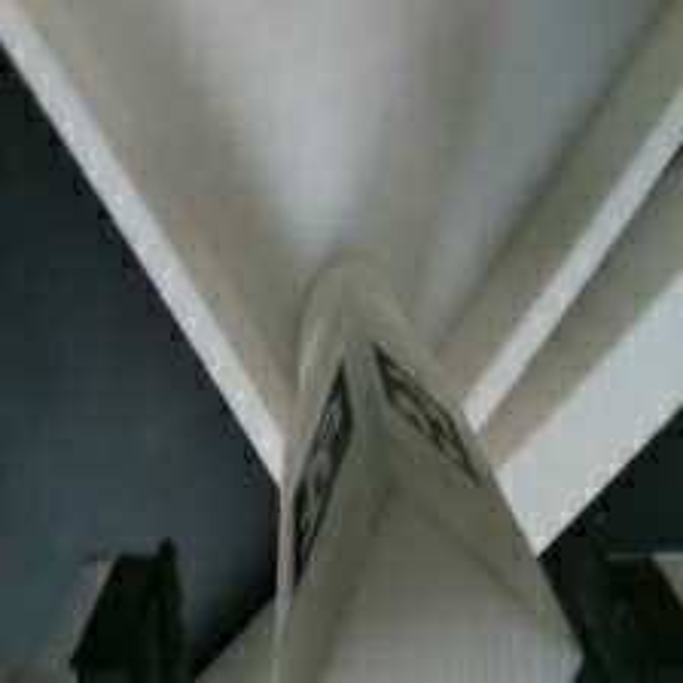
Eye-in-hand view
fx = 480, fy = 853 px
camera-to-spot at pixel (x=461, y=312) distance: 15.1 cm.
deeper object, the spot at pixel (x=108, y=599) vs the spot at pixel (x=443, y=230): The spot at pixel (x=443, y=230).
camera range to the spot at pixel (x=443, y=89): 14.0 cm.
farther object (the spot at pixel (x=629, y=492) | the spot at pixel (x=346, y=129)): The spot at pixel (x=629, y=492).
the spot at pixel (x=559, y=291) depth value: 12.5 cm.
